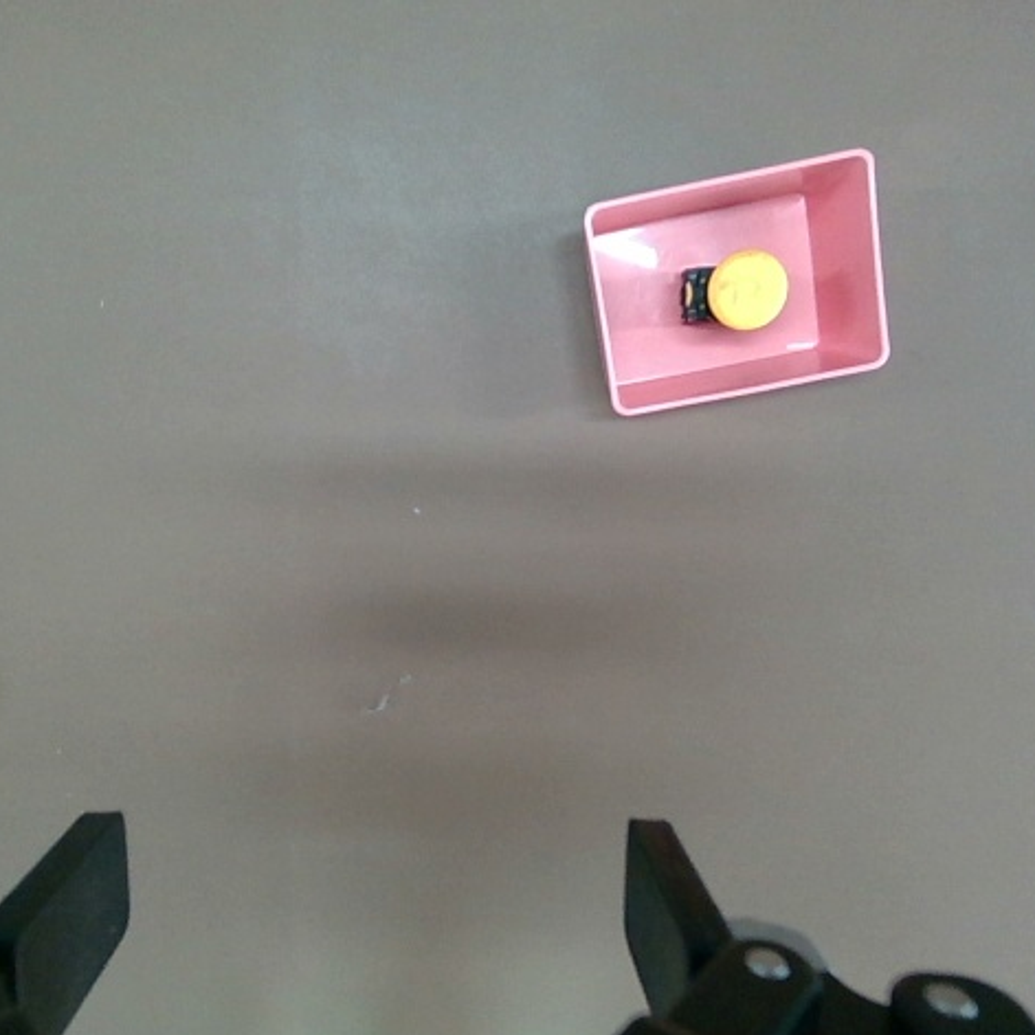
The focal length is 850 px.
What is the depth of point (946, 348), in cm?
50.2
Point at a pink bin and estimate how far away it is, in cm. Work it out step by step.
Pixel: (803, 209)
Edge pixels: (598, 312), (881, 256)
Apparent size = sqrt((881 - 598)^2 + (312 - 256)^2) = 288 px
Real size: about 15.0 cm
Distance from the camera = focal length * real size / apparent size = 850 * 15.0 / 288 = 44.3 cm
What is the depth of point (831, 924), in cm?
59.3
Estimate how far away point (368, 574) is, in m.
0.55
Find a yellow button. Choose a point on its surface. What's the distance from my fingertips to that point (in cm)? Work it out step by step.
Where the fingertips would meet: pixel (384, 840), depth: about 16.4 cm
Yellow button: pixel (750, 280), depth: about 42.1 cm
Forward = object depth - fingertip depth = 42.1 - 16.4 = 25.7 cm
Right of the fingertips: about 16.5 cm
Down from the fingertips: about -18.4 cm
Distance = sqrt(forward^2 + right^2 + down^2) = sqrt(25.7^2 + 16.5^2 + (-18.4)^2) = 35.7 cm
